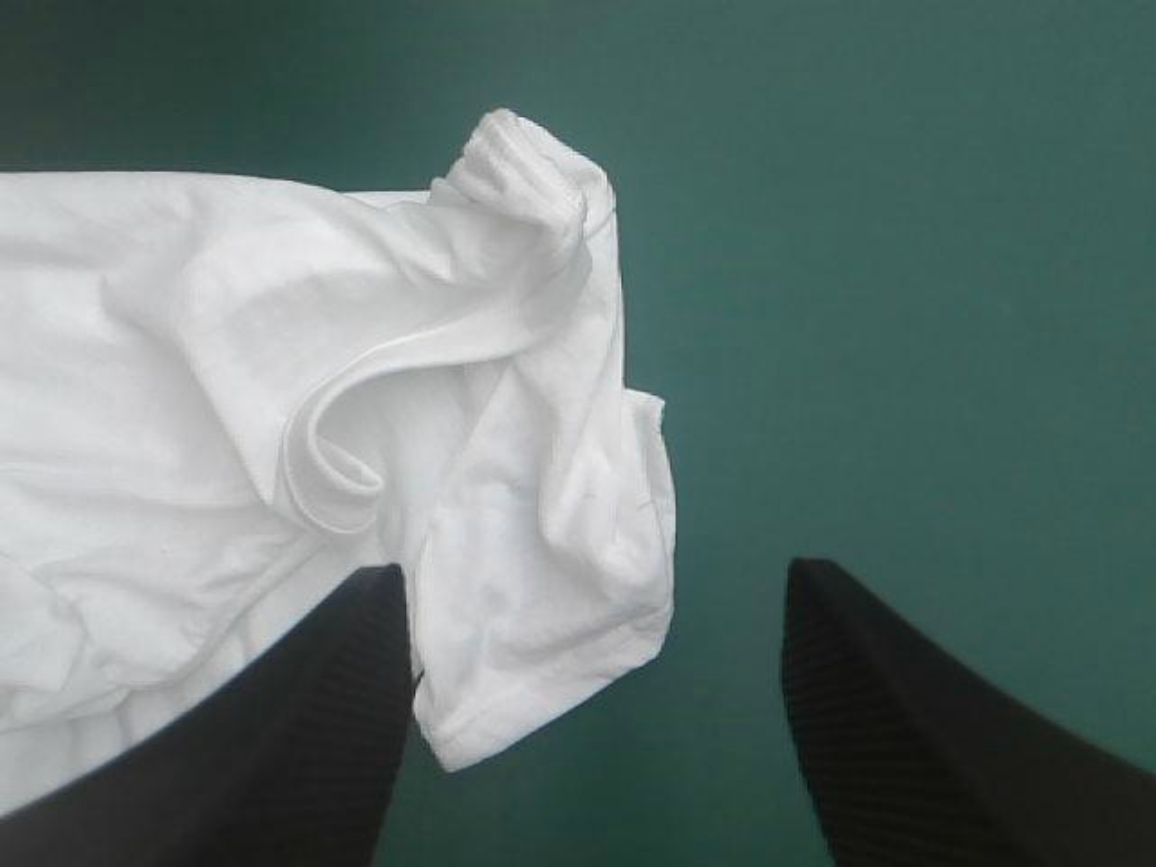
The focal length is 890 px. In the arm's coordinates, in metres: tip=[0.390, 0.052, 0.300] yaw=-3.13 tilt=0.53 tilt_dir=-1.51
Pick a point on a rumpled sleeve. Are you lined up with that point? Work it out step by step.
Rumpled sleeve: at (540, 542)
Spot straight below the gripper: (592, 575)
Offset right in the picture ≈ -0.019 m
Offset up in the picture ≈ 0.010 m
Picture right, in the arm's axes = (cos(yaw), sin(yaw)) = (cos(-3.13), sin(-3.13)) = (-1.000, -0.012)
Picture up, in the arm's axes = (-sin(yaw), cos(yaw)) = (0.012, -1.000)
Move = offset right · picture right + offset up · picture up = -0.019 · (-1.000, -0.012) + 0.010 · (0.012, -1.000) = (0.019, -0.010) m
Target = tip + move = (0.390, 0.052) + (0.019, -0.010) = (0.409, 0.042) m
Distance to move = √(0.019² + (-0.010)²) = 0.021 m
Lined up (within 0.02 m)? 0.021 ≥ 0.02, so no
